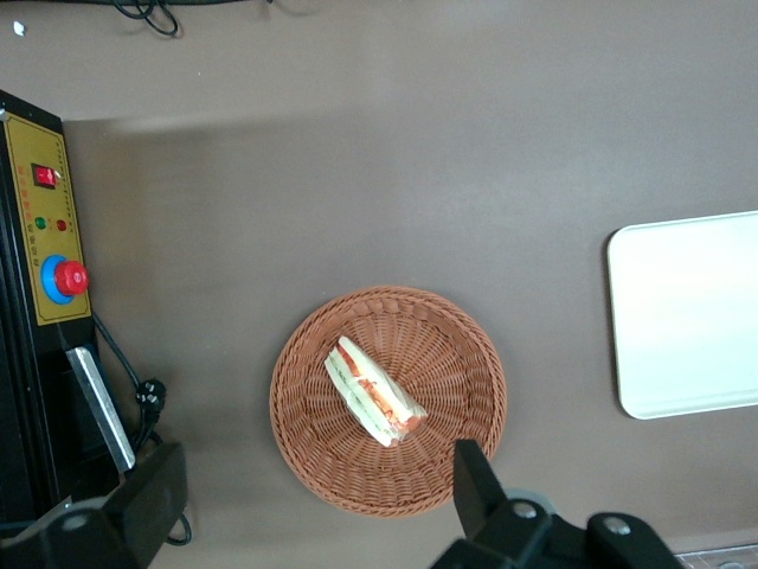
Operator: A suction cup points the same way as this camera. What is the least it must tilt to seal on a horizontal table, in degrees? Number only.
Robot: 3
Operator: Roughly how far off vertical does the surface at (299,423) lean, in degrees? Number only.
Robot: 36
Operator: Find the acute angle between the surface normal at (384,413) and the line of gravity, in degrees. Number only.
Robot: 41
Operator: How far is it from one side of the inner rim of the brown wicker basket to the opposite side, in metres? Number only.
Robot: 0.278
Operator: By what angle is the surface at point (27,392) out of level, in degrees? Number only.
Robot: 25
